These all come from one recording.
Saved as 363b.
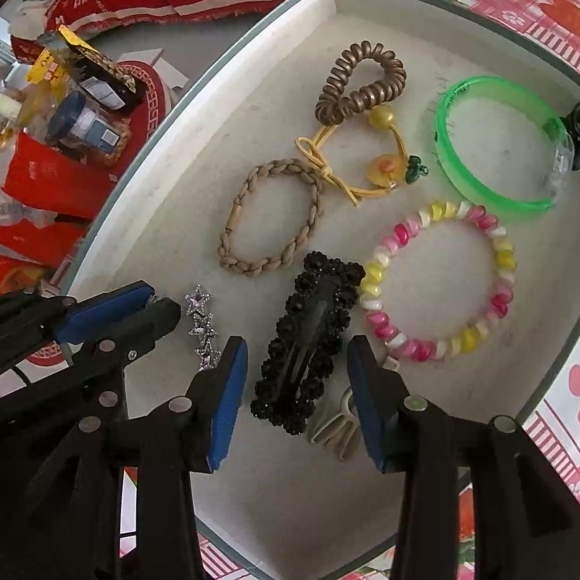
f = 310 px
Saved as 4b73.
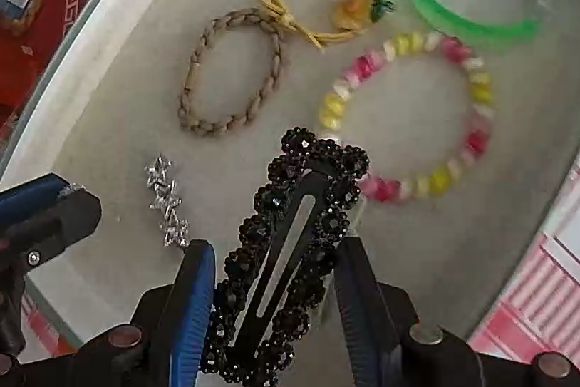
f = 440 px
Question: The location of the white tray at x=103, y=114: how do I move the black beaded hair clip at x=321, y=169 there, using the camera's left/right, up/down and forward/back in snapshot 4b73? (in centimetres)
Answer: 10.2 to the left, then 2.2 up, then 8.8 forward

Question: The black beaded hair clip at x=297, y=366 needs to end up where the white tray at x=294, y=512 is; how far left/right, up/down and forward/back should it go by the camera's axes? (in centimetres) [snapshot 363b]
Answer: 0.1 to the left, then 8.3 down, then 0.3 back

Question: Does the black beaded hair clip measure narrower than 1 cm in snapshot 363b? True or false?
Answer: False

